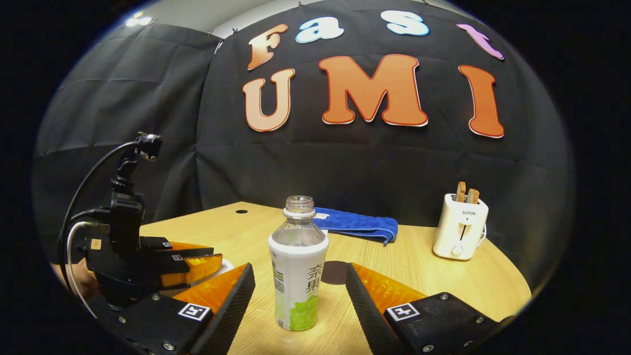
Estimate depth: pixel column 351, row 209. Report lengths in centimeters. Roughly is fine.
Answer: Approximately 64 centimeters.
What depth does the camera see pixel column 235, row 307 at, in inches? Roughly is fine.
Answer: Approximately 3 inches.
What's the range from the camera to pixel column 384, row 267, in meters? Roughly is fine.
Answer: Approximately 0.36 meters.
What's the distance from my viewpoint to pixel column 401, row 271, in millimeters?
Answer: Approximately 329 millimeters.
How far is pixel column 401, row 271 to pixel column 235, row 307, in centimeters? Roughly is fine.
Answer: Approximately 38 centimeters.
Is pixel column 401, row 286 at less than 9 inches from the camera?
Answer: Yes.
